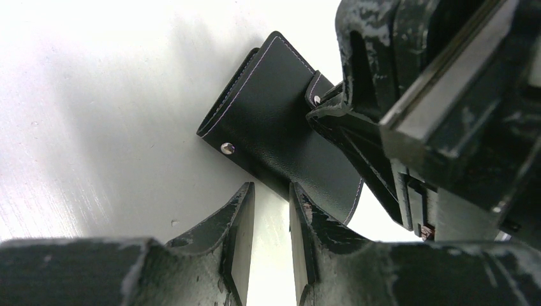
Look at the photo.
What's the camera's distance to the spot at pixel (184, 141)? Around 13.8cm.
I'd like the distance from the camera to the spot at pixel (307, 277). Around 7.5cm.
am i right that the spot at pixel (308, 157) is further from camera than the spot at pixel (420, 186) Yes
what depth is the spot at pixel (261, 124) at 14.7cm.
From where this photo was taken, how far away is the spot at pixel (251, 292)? Depth: 14.5cm.
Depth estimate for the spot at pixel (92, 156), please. Roughly 11.5cm.
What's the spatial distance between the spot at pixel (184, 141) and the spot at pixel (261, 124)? Close to 4.0cm.
